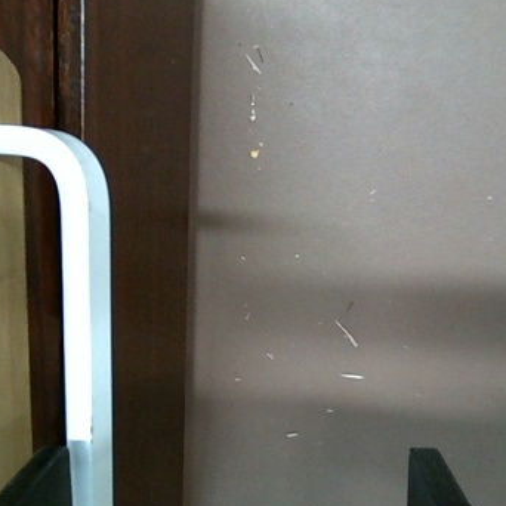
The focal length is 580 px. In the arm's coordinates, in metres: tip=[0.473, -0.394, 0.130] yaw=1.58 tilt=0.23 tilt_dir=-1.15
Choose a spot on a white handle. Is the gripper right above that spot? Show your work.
White handle: at (74, 167)
Spot straight below the gripper: (311, 319)
Gap right in the image ≈ -0.033 m
Gap up in the image ≈ 0.085 m
Image right, in the arm's axes = (cos(yaw), sin(yaw)) = (cos(1.58), sin(1.58)) = (-0.009, 1.000)
Image up, in the arm's axes = (-sin(yaw), cos(yaw)) = (-1.000, -0.009)
Move = gap right × image right + gap up × image up = -0.033 × (-0.009, 1.000) + 0.085 × (-1.000, -0.009) = (-0.085, -0.034) m
New position = tip + move = (0.473, -0.394) + (-0.085, -0.034) = (0.388, -0.428) m
Length of the move = √((-0.085)² + (-0.034)²) = 0.092 m
Lined up (within 0.02 m)? 0.092 ≥ 0.02, so no
